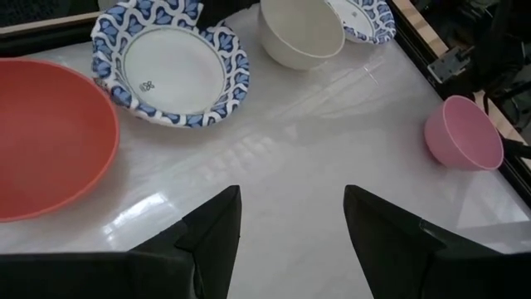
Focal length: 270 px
1. Sweeping your eyes across from the right edge, would the blue-patterned bowl at pixel (152, 71) be seen before or after the midpoint?
after
2. Nudging the blue-patterned bowl at pixel (152, 71) so it sits nearer the image's vertical centre line means moving it which way, left or right?
right
3. After spinning the image a full circle, would the round red bowl at pixel (60, 131) lie left or right of centre?
left
